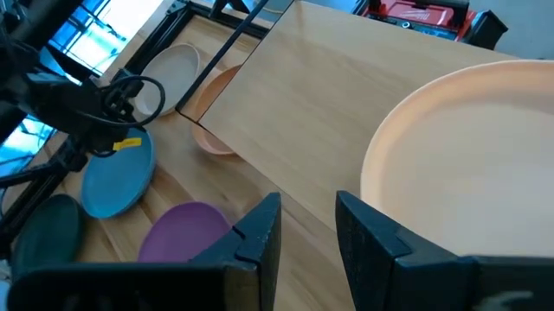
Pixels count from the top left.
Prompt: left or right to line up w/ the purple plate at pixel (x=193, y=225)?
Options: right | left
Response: left

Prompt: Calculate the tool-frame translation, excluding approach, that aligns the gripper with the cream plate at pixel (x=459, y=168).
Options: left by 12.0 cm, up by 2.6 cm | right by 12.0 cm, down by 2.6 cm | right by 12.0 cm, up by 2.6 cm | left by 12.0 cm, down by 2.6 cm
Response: right by 12.0 cm, down by 2.6 cm

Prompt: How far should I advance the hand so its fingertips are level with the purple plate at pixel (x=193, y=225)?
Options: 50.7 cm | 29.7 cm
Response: 29.7 cm

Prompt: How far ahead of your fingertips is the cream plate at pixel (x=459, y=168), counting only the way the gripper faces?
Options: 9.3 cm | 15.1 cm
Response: 9.3 cm

